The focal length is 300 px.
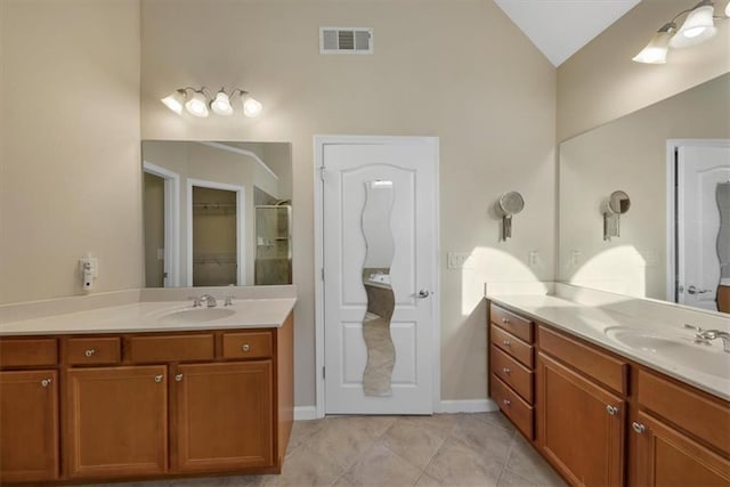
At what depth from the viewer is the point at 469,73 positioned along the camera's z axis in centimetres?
232

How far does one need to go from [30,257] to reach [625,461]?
3121mm

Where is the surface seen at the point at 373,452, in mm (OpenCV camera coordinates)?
(54, 1328, 1902)

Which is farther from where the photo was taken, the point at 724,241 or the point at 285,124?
the point at 285,124

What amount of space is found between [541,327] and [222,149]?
245cm

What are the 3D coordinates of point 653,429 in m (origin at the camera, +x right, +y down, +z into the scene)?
(1.09, 0.70, 1.13)

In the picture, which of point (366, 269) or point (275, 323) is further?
point (366, 269)

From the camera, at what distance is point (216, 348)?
1.60m

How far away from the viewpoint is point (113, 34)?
2.02m

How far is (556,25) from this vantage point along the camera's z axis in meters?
2.14

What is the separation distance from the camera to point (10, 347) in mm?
1502

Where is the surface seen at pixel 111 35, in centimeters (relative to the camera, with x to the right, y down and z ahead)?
(-171, -139, 201)

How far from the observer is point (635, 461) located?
1.20 metres

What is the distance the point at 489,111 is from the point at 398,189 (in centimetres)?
95

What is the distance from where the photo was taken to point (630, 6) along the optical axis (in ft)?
5.89

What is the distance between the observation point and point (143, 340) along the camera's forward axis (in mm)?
1572

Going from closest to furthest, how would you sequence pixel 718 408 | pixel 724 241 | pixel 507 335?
pixel 718 408, pixel 724 241, pixel 507 335

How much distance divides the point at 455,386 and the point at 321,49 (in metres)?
2.79

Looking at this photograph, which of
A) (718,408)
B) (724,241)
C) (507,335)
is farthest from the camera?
(507,335)

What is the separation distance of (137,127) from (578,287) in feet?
11.2

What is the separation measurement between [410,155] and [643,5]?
155cm

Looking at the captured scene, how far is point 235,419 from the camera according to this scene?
160 cm
